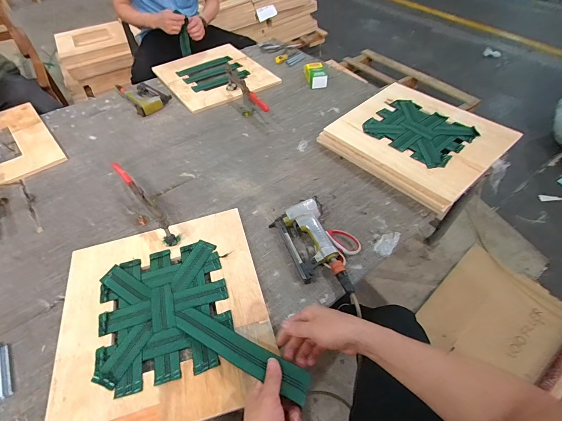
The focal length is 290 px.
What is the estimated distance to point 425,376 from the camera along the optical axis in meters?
0.413

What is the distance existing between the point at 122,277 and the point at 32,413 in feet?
0.856

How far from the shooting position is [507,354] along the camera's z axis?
0.994 meters

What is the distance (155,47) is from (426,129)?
127.9 cm

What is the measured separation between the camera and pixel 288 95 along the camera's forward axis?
1160 mm

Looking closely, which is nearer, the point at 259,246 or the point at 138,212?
the point at 259,246

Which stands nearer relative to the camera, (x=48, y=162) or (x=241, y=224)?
(x=241, y=224)

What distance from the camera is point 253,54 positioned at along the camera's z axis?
54.71 inches

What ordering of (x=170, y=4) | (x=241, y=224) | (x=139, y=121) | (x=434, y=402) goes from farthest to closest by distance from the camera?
(x=170, y=4) → (x=139, y=121) → (x=241, y=224) → (x=434, y=402)

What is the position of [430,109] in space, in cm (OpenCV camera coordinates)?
(48.3, -32.9, 95.0)

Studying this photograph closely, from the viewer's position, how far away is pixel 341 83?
1170 mm

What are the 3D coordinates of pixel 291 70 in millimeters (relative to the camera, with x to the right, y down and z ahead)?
(44, -617, 1293)

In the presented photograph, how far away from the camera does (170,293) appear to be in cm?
62.7

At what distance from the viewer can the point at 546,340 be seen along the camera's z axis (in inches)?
40.30

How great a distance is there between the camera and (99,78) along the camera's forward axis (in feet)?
6.286

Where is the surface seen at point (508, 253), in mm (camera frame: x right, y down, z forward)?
(965, 182, 1243)

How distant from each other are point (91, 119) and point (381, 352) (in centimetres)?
118.8

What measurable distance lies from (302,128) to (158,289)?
2.261 feet

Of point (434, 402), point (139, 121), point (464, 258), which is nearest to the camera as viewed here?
point (434, 402)

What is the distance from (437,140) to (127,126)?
3.333 ft

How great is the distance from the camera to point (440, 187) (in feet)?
2.384

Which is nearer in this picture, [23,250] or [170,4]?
[23,250]

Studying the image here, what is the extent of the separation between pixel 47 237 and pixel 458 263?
1.439 meters
